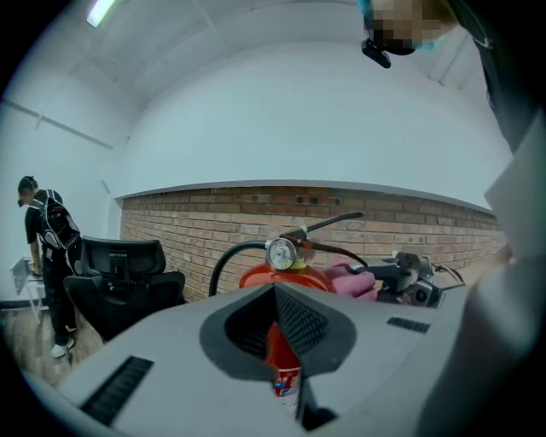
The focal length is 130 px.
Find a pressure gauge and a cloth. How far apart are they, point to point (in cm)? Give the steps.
Pressure gauge: at (281, 251), depth ≈ 14.7 cm
Cloth: at (359, 286), depth ≈ 14.7 cm
Difference across the image ≈ 12.4 cm
Depth difference = 14.7 − 14.7 = 0.0 cm
Distance = √(difference across the image² + depth difference²) = √(12.4² + 0.0²) = 12.4 cm
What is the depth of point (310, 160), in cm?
51.6
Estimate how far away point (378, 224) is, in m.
0.551
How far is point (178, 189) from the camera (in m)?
0.766
